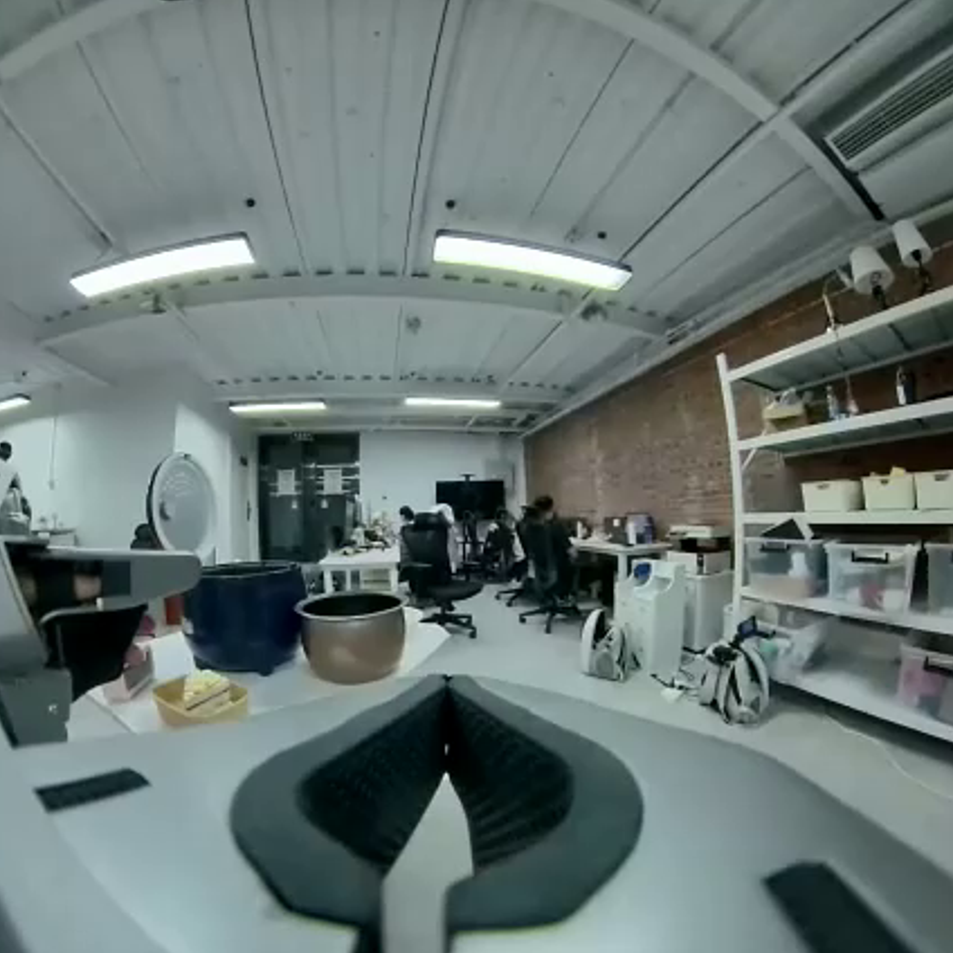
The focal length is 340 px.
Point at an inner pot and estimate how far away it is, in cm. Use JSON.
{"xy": [351, 634], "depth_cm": 58.6}
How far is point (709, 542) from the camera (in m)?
2.262
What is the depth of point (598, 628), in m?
2.143
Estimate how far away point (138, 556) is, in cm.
14.5
